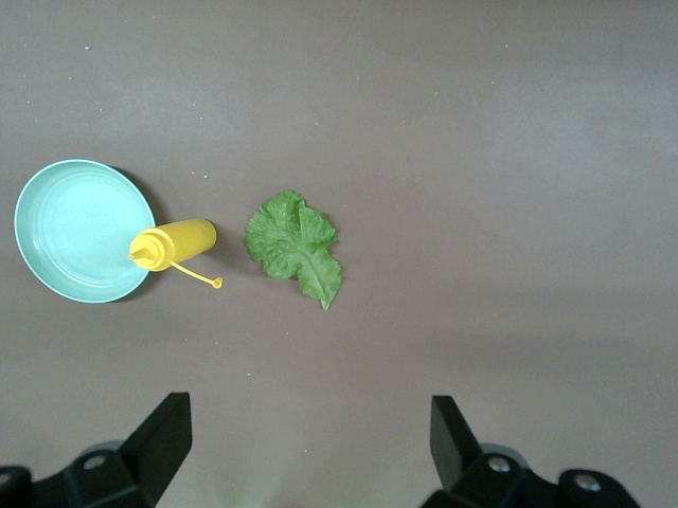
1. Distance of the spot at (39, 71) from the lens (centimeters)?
approx. 54.5 centimeters
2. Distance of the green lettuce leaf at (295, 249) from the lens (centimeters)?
approx. 56.1 centimeters
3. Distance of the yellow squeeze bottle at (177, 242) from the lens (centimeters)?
approx. 46.2 centimeters
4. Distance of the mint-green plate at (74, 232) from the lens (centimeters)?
approx. 57.9 centimeters
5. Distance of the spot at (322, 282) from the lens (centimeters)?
approx. 56.9 centimeters
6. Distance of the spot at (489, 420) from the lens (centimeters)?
approx. 60.7 centimeters
